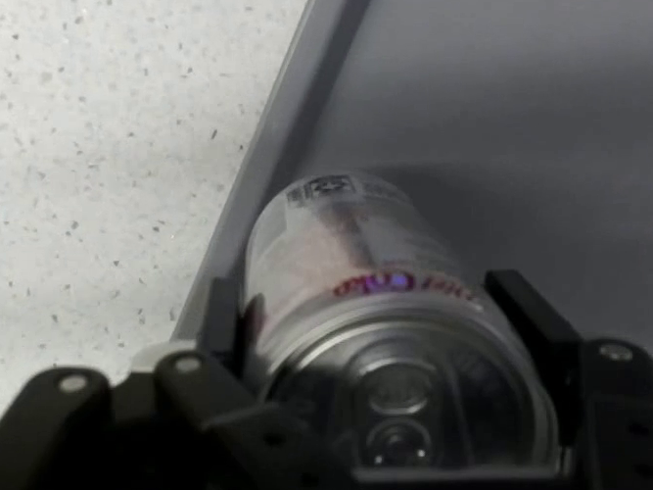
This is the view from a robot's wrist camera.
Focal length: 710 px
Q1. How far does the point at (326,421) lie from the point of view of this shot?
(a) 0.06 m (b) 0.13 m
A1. (b) 0.13 m

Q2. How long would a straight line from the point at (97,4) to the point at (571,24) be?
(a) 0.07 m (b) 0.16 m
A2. (b) 0.16 m

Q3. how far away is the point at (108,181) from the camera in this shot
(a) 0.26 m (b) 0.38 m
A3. (a) 0.26 m

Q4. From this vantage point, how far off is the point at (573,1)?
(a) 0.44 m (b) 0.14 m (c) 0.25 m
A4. (c) 0.25 m

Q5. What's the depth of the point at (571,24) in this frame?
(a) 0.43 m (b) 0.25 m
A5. (b) 0.25 m

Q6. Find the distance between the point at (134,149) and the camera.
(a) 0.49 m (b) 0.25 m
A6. (b) 0.25 m

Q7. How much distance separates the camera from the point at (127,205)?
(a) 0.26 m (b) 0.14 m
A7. (a) 0.26 m

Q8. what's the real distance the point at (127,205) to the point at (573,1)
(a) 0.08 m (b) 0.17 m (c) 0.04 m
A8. (b) 0.17 m

